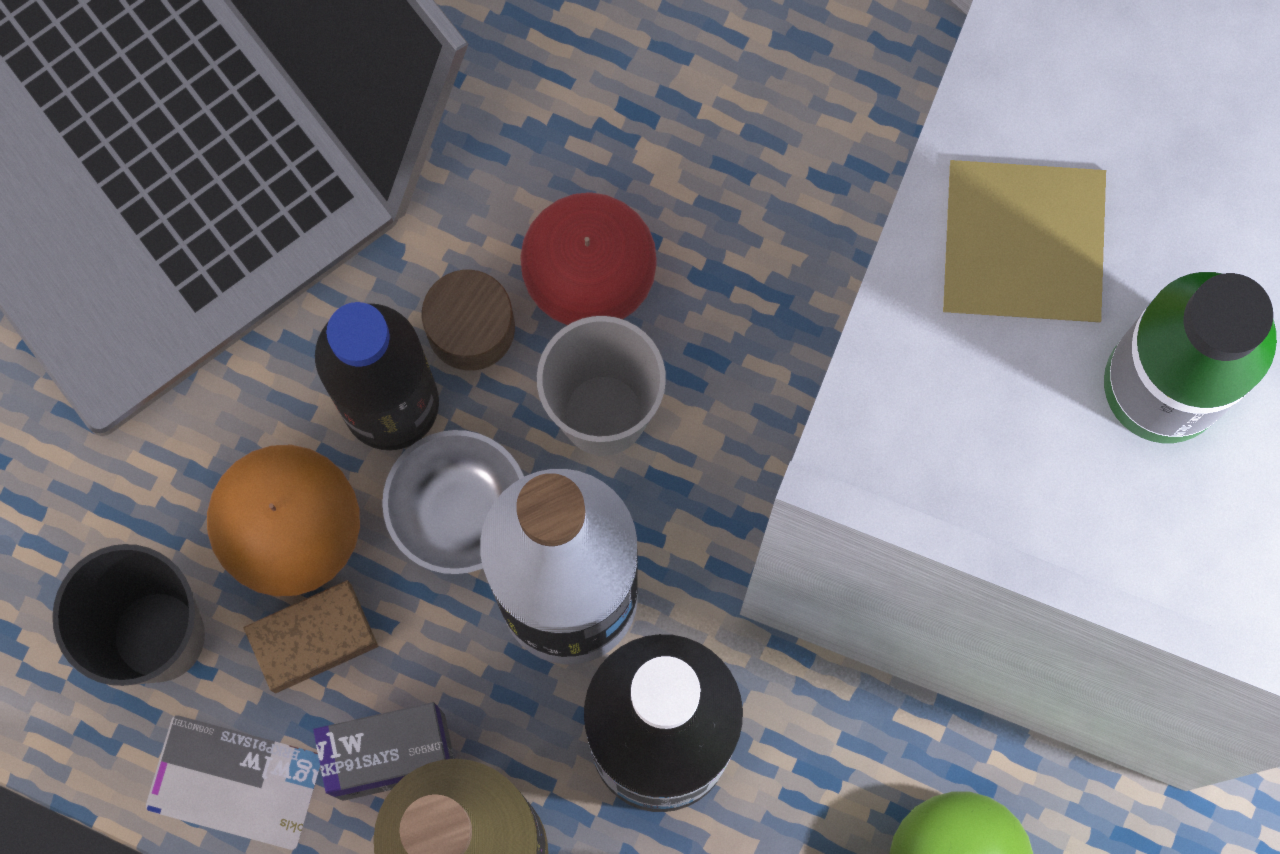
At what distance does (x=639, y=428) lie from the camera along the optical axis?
133.5cm

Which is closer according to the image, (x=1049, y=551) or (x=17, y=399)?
(x=1049, y=551)

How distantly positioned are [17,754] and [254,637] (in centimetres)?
14.7

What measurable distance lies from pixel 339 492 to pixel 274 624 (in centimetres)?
8.5

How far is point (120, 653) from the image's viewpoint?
140.2cm

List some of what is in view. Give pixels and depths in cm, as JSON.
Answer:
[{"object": "cylinder", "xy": [468, 319], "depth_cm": 140.7}, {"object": "bottle", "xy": [1191, 356], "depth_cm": 94.2}]

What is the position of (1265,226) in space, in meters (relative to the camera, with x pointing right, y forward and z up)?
(0.260, 1.057, 0.083)

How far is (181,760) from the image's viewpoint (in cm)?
139.4

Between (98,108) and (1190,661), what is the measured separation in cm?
73.8

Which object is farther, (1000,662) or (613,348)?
(613,348)

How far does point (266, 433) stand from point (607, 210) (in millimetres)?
231

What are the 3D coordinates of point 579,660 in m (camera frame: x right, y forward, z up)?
(-0.033, 1.390, -0.127)

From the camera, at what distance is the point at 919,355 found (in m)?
1.046

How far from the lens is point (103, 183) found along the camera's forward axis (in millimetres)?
1446

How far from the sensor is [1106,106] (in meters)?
1.067

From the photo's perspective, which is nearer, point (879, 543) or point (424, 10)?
point (879, 543)

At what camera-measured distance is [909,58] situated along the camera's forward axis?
4.834 feet

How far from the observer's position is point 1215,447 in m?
1.038
